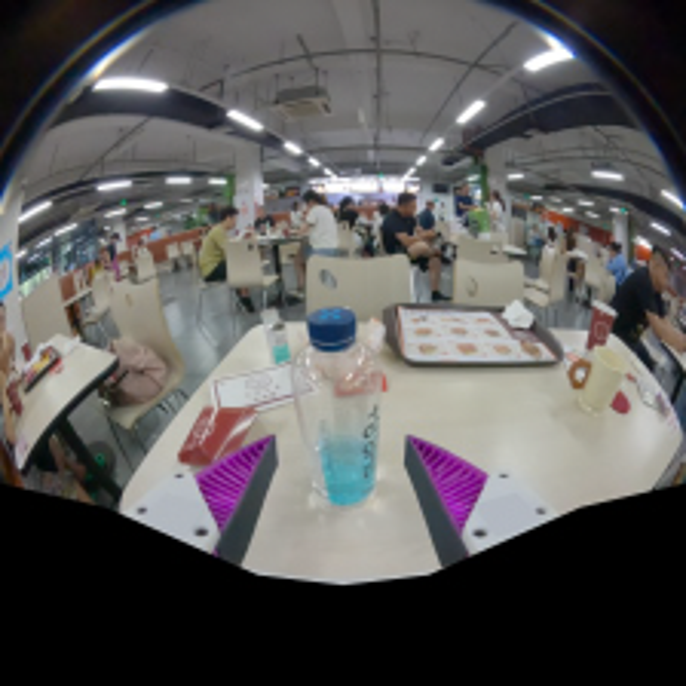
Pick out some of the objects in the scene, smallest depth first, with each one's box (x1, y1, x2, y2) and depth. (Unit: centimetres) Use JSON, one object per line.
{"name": "red packet", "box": [337, 374, 389, 398], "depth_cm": 16.9}
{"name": "clear plastic water bottle", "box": [291, 309, 383, 505], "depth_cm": 16.9}
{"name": "red packet", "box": [178, 407, 257, 466], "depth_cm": 28.7}
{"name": "brown serving tray", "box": [383, 303, 564, 368], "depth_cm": 63.2}
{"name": "beige chair", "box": [453, 257, 524, 306], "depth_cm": 78.9}
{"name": "pink bag", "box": [107, 340, 168, 407], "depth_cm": 81.3}
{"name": "beige chair", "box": [306, 254, 410, 322], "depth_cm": 86.3}
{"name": "beige chair", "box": [104, 279, 187, 453], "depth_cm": 90.3}
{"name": "beige chair", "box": [524, 257, 567, 318], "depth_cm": 160.6}
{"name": "beige chair", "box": [456, 236, 508, 263], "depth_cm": 167.7}
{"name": "beige chair", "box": [227, 239, 285, 306], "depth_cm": 204.5}
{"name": "beige chair", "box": [337, 224, 355, 257], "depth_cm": 304.3}

